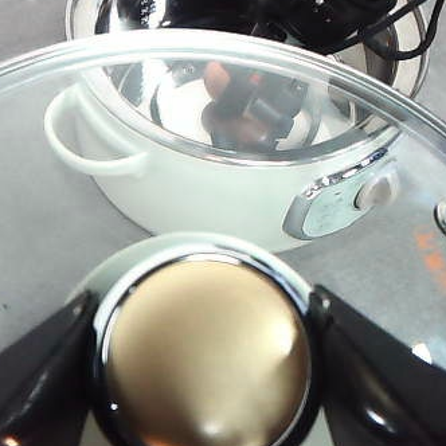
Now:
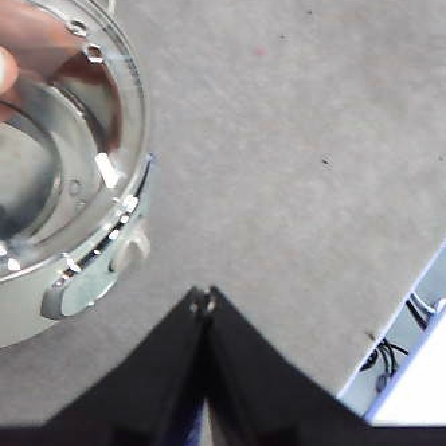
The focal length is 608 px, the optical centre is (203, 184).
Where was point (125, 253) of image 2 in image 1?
[373, 191]
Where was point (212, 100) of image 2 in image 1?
out of view
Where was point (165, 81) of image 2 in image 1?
[431, 74]
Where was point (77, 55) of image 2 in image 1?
hidden
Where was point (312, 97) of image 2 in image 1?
out of view
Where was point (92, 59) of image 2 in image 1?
hidden
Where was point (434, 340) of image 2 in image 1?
out of view
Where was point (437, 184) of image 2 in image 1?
out of view
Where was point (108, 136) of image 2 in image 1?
hidden
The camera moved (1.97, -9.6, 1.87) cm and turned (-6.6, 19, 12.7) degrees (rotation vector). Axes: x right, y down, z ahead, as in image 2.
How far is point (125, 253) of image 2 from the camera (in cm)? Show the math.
In image 1: (373, 191)
Lens distortion: small
With the camera's turn undone = (373, 191) rotated by (6.6, -19, -12.7) degrees = (159, 107)
Shift in y = 107 − 253 = -146 px
Pixels from centre = 107 − 184 = -77 px
Depth = (focal length × move down − pixels from centre × move ahead) / shift = (608 × (-9.6) − (-77) × 1.87) / (-146) = (-5836.8 − (-143.99)) / (-146) = -5692.81 / (-146) = 39.0 cm
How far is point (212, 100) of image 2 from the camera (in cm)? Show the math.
In image 1: out of view, so can't triangulate
Depth by eye ≈ 56.6 cm
